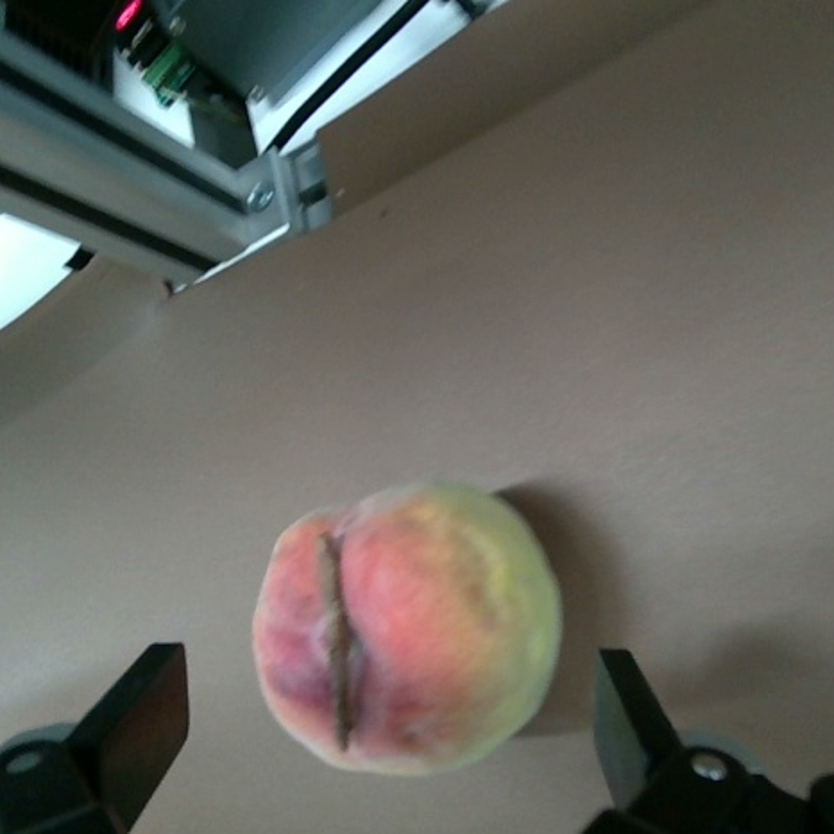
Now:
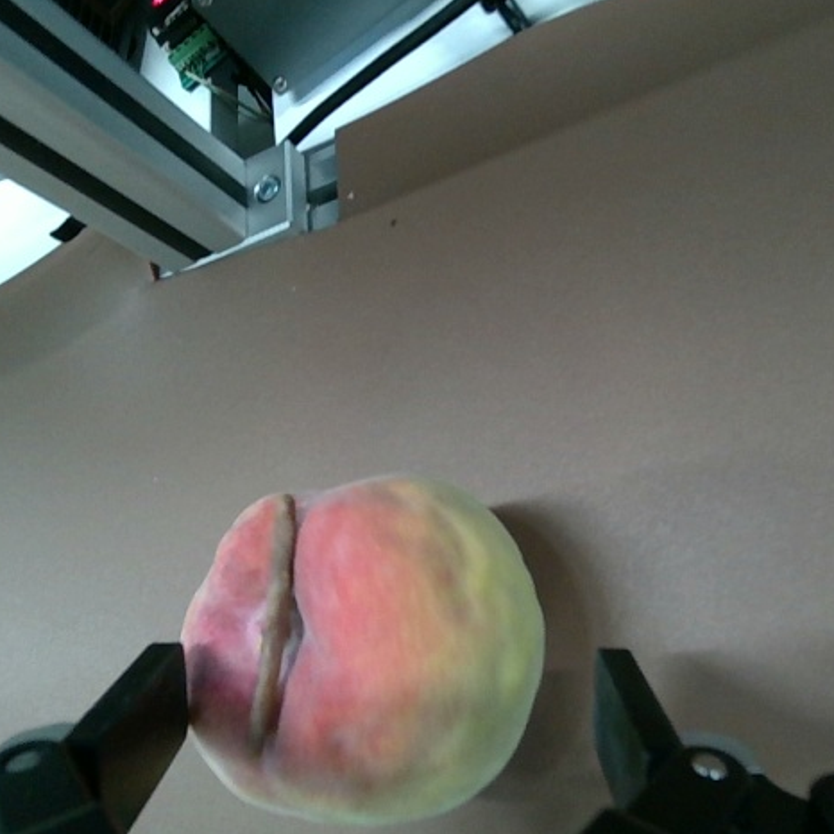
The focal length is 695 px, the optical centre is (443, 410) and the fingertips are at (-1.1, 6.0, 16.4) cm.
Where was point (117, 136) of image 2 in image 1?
[110, 166]
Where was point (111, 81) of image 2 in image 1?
[99, 116]
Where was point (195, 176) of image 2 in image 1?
[190, 193]
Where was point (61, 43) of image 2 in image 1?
[48, 89]
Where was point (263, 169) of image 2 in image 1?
[255, 177]
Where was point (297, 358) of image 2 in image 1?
[315, 352]
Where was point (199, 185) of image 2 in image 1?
[195, 201]
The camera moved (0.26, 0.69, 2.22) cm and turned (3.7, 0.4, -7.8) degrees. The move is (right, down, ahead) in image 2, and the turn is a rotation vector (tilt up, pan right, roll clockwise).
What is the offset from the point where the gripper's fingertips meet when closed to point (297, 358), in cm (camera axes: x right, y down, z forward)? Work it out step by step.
Same point in image 1: (315, 352)
Lens distortion: small
Without the rotation = (315, 352) rotated by (-3.7, -0.4, 7.8) degrees = (317, 380)
Parallax in y = 380 - 358 = 22 px
Pixels from centre = 380 - 410 = -30 px
Depth = (focal length * move down - pixels from centre * move ahead) / parallax = (695 * 0.69 - (-30) * 2.22) / 22 = (479.55 - (-66.6)) / 22 = 546.15 / 22 = 24.8 cm
Right of the camera = (x - centre x) * depth / focal length = (297 - 443) * 24.8 / 695 = -5.2 cm
Down from the camera = (y - centre y) * depth / focal length = (358 - 410) * 24.8 / 695 = -1.9 cm
Offset = (right, down, depth) - fingertips = (-5.2, -1.9, 24.8) - (-1.1, 6.0, 16.4) = (-4.1, -7.9, 8.4) cm
Would closing now pinch that exact spot? no
